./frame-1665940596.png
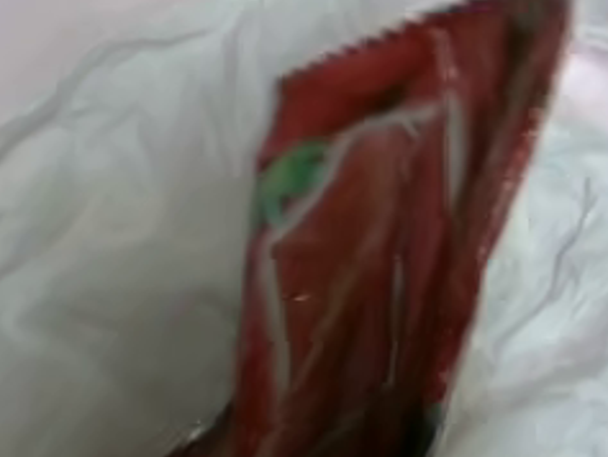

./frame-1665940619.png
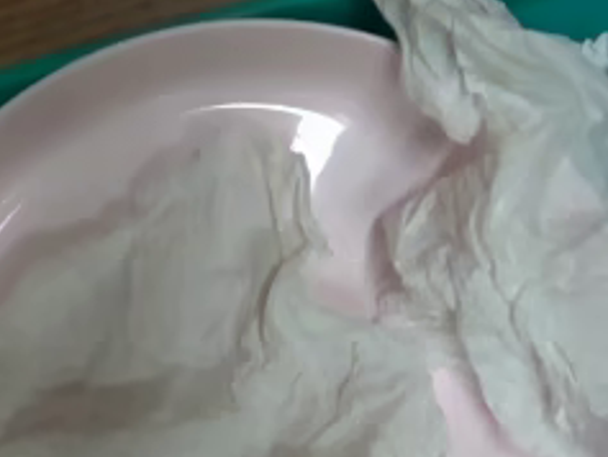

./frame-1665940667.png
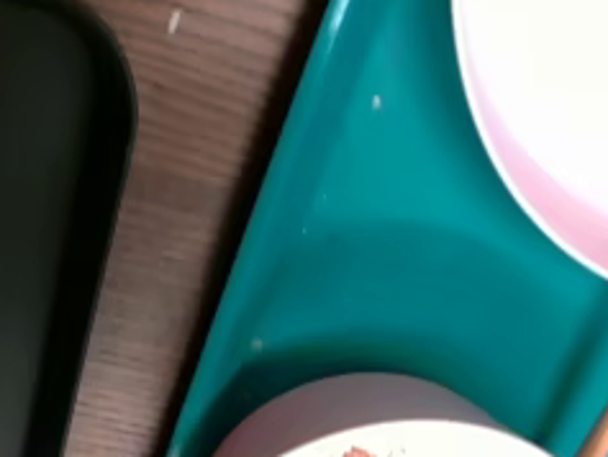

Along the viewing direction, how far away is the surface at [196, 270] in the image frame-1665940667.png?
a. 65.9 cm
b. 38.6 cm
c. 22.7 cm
c
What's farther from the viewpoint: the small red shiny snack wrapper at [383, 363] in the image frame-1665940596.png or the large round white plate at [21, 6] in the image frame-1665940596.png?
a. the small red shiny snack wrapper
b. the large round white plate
b
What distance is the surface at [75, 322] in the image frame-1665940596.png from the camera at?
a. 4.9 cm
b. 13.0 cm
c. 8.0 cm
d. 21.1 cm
b
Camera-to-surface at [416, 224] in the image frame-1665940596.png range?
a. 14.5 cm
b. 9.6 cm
b
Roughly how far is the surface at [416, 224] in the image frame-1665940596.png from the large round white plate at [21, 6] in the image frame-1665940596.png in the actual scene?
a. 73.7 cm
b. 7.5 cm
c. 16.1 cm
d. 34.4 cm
b
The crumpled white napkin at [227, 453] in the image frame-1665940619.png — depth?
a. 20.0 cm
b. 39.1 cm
a
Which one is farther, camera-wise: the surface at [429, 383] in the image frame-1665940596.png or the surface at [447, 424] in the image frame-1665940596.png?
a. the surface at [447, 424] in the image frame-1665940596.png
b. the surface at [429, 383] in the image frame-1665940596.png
a
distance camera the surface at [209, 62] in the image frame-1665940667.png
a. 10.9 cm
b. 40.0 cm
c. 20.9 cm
c
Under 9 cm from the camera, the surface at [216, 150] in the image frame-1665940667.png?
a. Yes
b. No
b
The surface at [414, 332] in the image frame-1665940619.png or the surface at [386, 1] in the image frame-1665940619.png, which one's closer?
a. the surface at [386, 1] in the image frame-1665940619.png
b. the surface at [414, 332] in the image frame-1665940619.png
a
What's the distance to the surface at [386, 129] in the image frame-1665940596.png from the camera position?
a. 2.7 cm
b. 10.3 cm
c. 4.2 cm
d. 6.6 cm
b
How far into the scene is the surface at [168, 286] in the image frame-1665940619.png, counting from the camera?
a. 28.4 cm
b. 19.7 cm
b
